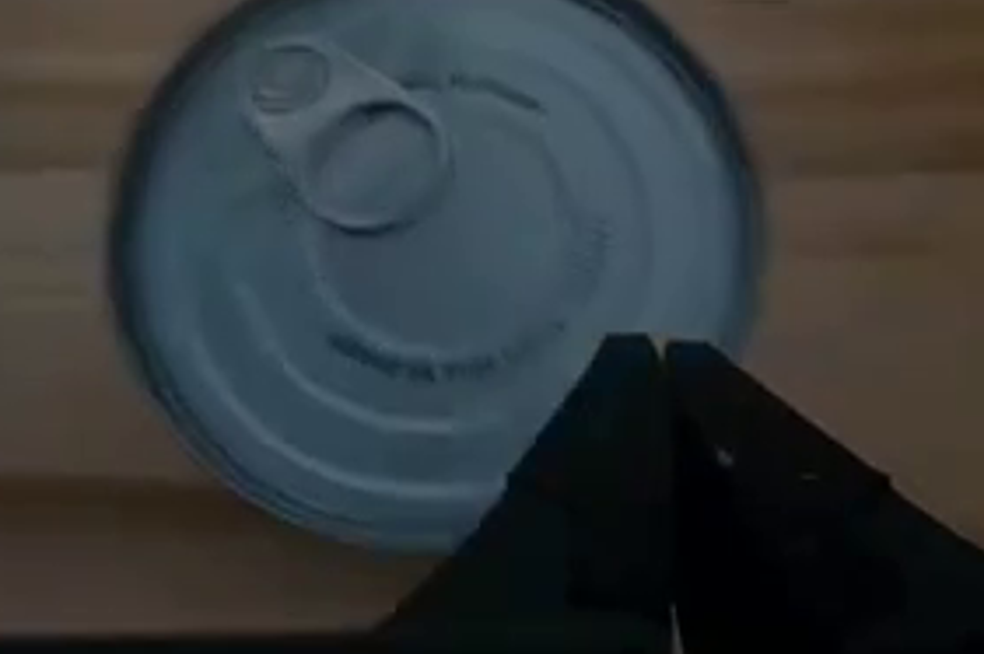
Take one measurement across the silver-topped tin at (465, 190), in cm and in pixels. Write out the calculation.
Physical size ≈ 8.6 cm
Endpoints: (161, 408), (676, 40)
Apparent size = √((676 − 161)² + (408 − 40)²) = 633 px
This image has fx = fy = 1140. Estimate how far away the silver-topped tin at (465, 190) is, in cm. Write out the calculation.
Distance = focal length × physical size ÷ apparent size = 1140 × 8.6 ÷ 633 = 15.5 cm
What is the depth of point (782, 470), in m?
0.075
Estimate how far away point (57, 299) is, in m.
0.176
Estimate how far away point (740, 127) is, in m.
0.192
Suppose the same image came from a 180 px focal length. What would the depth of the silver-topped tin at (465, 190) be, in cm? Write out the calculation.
Distance = focal length × physical size ÷ apparent size = 180 × 8.6 ÷ 633 = 2.4 cm
